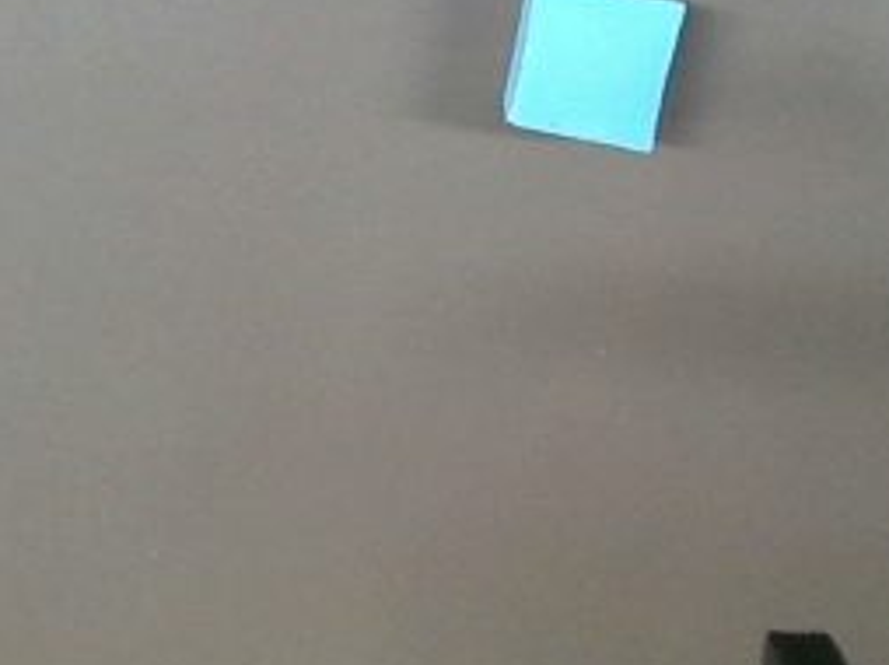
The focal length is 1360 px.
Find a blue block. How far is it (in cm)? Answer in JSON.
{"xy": [596, 43], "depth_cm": 52.7}
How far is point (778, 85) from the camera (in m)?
0.588
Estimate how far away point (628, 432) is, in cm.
62.4
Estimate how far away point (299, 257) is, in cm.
61.0
